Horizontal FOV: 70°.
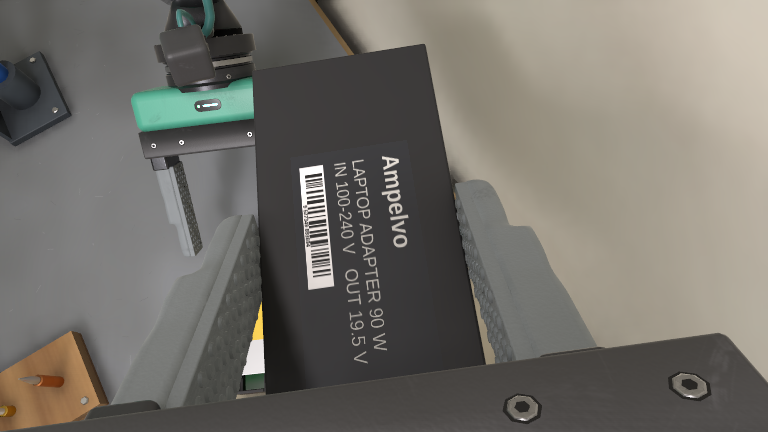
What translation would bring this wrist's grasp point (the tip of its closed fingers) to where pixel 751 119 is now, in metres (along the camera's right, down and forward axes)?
(0.123, -0.034, 0.010)

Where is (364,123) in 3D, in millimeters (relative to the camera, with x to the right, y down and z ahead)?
(-6, -29, 172)

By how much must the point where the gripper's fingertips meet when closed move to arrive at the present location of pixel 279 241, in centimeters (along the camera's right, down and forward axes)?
(-2.3, 0.4, -0.5)

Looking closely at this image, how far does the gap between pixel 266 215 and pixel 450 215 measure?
0.176ft

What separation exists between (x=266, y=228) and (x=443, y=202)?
5.2cm

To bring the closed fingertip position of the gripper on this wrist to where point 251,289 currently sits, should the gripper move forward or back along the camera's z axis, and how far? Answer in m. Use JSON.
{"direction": "back", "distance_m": 0.018}

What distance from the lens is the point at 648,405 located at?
0.220 feet

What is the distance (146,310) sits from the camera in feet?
1.621

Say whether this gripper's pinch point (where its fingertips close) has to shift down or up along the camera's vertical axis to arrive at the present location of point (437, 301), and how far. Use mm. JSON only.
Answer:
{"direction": "down", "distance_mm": 20}

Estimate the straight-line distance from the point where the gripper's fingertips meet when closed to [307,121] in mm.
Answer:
38

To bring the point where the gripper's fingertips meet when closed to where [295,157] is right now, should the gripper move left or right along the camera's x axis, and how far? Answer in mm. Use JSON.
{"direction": "left", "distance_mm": 20}

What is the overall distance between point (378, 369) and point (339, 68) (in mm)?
96

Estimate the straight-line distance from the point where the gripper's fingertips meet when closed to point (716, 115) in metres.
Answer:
0.127

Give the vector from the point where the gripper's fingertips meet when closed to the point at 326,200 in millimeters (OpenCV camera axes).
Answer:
(-10, -8, -2)

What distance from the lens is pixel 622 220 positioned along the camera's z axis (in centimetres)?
28.3

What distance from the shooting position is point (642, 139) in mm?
231

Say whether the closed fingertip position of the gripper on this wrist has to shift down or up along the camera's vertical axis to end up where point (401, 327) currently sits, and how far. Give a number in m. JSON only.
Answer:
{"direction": "down", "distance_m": 0.026}

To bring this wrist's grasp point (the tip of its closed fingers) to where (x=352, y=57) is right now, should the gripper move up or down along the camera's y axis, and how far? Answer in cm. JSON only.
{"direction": "up", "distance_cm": 5.5}

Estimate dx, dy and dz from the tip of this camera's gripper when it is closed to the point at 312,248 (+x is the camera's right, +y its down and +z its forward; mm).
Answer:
(-13, 6, -7)

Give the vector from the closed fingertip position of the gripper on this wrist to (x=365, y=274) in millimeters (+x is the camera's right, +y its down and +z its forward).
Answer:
(2, 13, -11)
